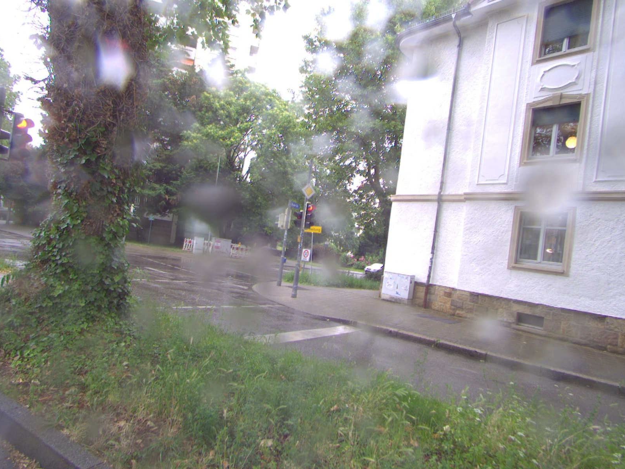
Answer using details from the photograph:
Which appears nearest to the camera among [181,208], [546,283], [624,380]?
[624,380]

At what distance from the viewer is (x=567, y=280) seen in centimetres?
1060

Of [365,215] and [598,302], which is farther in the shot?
[365,215]

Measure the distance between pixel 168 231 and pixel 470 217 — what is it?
4217 cm

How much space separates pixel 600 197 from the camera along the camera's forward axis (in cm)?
1025

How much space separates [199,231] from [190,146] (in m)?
17.1

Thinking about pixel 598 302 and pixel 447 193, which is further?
pixel 447 193

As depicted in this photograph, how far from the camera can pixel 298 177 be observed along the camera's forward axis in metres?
36.4

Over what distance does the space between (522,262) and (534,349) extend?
355 cm

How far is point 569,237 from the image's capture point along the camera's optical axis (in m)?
10.7

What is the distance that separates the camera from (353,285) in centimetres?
1910

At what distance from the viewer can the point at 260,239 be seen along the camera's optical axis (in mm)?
48549

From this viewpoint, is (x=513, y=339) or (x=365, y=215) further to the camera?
(x=365, y=215)

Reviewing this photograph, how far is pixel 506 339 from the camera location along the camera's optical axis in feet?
31.0

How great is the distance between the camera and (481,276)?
40.0ft

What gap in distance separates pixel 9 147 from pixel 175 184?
1025 inches

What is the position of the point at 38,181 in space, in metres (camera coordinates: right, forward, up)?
(-26.28, 36.28, 4.90)

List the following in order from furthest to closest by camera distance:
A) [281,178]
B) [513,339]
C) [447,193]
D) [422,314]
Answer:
[281,178] > [447,193] > [422,314] > [513,339]

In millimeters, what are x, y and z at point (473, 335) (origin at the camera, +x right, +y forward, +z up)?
(3981, 9625, -2402)

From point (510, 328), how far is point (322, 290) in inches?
275

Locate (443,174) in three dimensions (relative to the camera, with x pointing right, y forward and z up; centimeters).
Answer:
(456, 1365, 202)

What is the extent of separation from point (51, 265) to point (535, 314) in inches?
452

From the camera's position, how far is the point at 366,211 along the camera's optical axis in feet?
72.7
